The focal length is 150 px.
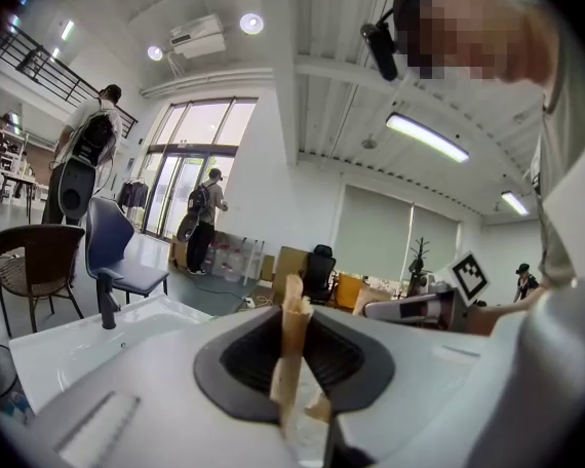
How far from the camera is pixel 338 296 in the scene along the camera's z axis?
2.12 meters

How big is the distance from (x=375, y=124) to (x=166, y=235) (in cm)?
459.9

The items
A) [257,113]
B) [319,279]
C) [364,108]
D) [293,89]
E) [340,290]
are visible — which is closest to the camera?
[293,89]

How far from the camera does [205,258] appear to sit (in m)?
2.33

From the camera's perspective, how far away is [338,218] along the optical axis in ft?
9.51

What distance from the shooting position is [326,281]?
2654mm

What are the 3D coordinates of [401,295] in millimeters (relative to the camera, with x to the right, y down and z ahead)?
(2464, 1375, 2971)

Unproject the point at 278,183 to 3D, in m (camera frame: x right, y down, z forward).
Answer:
(-0.265, -0.989, 2.914)

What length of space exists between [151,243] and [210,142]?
2.76 metres

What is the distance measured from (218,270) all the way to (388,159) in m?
3.50

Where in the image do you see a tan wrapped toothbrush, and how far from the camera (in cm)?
(290,333), 8.2 cm

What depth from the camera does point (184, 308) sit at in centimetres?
51.4

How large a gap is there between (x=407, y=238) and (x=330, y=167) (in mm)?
2299

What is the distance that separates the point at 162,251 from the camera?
2.46 meters

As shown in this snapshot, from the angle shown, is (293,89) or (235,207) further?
(235,207)

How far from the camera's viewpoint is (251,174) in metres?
2.92

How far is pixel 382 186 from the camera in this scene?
2.95m

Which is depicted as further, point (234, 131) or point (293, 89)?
point (234, 131)
